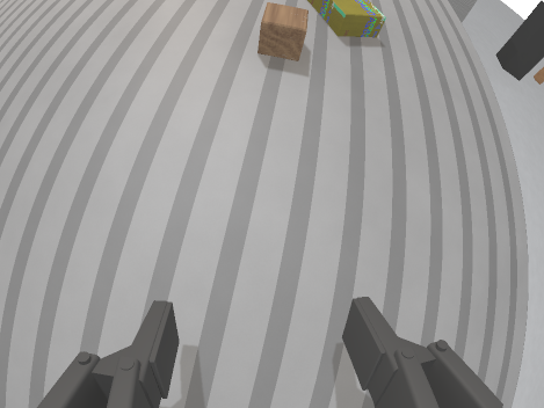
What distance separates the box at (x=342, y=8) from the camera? 20.2 cm
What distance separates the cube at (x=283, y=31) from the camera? 17.7 cm
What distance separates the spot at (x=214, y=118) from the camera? 17.4 cm
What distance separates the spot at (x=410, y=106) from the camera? 20.7 cm
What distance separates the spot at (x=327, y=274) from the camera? 15.0 cm
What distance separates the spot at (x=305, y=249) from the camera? 15.3 cm
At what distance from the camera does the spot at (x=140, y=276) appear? 13.5 cm
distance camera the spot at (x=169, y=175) 15.6 cm
